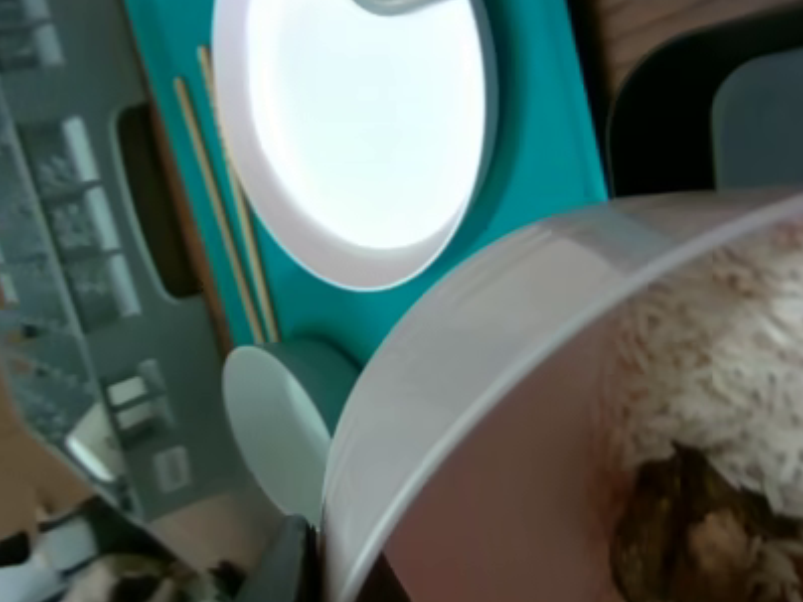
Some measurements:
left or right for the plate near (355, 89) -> Right.
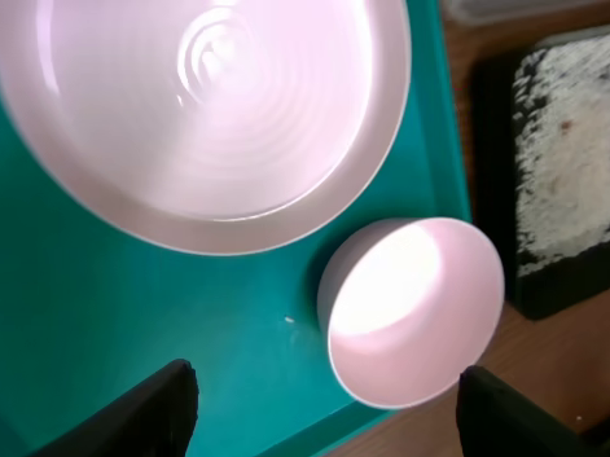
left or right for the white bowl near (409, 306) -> Right.
